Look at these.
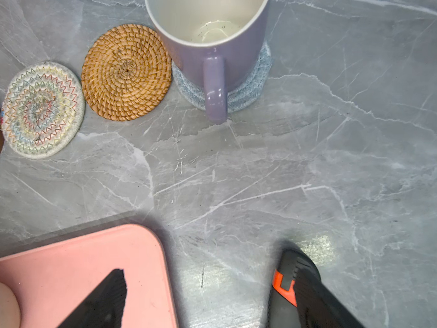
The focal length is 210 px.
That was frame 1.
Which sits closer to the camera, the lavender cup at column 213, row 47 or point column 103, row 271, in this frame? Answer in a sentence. Of the two, the lavender cup at column 213, row 47 and point column 103, row 271, the one nearest the camera is the lavender cup at column 213, row 47.
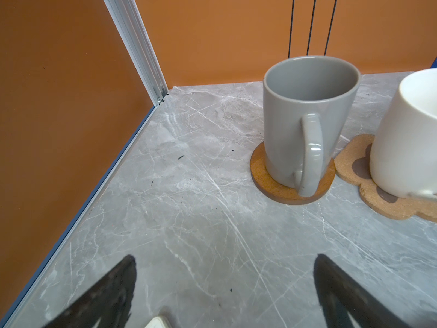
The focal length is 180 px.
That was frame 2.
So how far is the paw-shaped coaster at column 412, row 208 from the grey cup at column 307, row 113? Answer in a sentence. Measured point to point, the paw-shaped coaster at column 412, row 208 and the grey cup at column 307, row 113 are 162 mm apart.
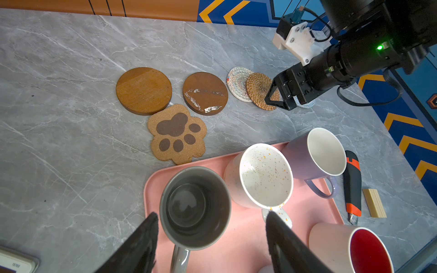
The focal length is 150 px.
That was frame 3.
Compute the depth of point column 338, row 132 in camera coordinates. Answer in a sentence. The camera sees point column 338, row 132 at a depth of 442 mm.
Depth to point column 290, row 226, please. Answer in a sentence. The estimated depth of point column 290, row 226 from the camera is 218 mm.
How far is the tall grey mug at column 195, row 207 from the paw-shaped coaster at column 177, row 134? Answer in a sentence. The tall grey mug at column 195, row 207 and the paw-shaped coaster at column 177, row 134 are 136 mm apart.
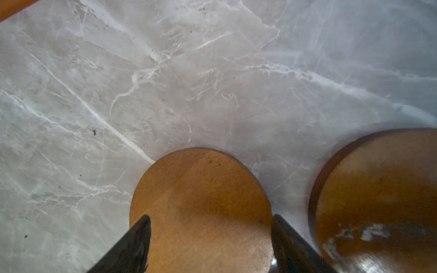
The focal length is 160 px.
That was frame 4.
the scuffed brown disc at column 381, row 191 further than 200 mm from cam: No
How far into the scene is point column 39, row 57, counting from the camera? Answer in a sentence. Point column 39, row 57 lies at roughly 148 mm from the camera.
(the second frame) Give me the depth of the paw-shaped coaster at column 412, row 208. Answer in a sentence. From where the picture was taken, the paw-shaped coaster at column 412, row 208 is about 186 mm away.
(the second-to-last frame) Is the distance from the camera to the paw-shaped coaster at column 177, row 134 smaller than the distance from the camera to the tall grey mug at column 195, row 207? No
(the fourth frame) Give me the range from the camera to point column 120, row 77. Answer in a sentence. Point column 120, row 77 sits 134 mm from the camera.
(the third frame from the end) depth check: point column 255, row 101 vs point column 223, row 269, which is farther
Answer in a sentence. Checking point column 255, row 101 against point column 223, row 269, the farther from the camera turns out to be point column 255, row 101.
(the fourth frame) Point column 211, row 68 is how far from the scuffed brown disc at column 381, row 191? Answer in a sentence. The scuffed brown disc at column 381, row 191 and point column 211, row 68 are 130 mm apart.
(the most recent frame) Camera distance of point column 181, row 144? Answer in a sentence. Relative to the camera, point column 181, row 144 sits at a depth of 127 mm.
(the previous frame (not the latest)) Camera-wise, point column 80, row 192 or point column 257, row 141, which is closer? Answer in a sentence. Looking at point column 80, row 192 and point column 257, row 141, the camera sits closer to point column 80, row 192.
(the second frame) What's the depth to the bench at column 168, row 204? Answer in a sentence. Along the camera's viewing axis, the bench at column 168, row 204 is 259 mm out.
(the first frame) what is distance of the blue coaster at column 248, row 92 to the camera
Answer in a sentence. The scene depth at the blue coaster at column 248, row 92 is 215 mm.
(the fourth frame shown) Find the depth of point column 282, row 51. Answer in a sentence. The distance from the camera to point column 282, row 51 is 114 mm.
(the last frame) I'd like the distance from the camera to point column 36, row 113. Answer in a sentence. Relative to the camera, point column 36, row 113 sits at a depth of 150 mm.
